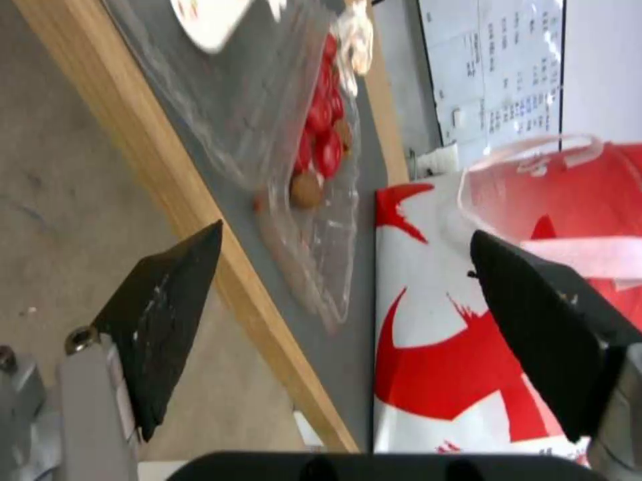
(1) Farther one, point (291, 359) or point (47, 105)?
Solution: Point (47, 105).
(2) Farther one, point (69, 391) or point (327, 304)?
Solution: Point (327, 304).
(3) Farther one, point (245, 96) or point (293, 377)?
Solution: Point (293, 377).
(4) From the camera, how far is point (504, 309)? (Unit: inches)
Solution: 4.2in.
